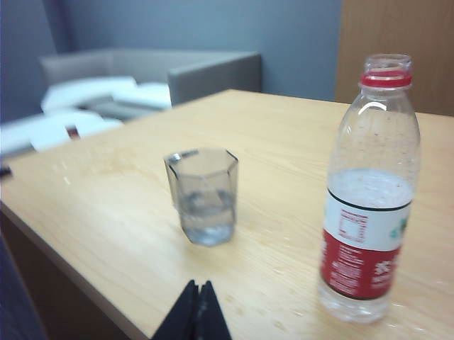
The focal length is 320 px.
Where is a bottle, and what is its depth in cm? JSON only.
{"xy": [374, 162], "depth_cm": 22.1}
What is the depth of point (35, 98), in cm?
326.8
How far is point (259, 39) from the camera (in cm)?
210.2
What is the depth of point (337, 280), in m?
0.276
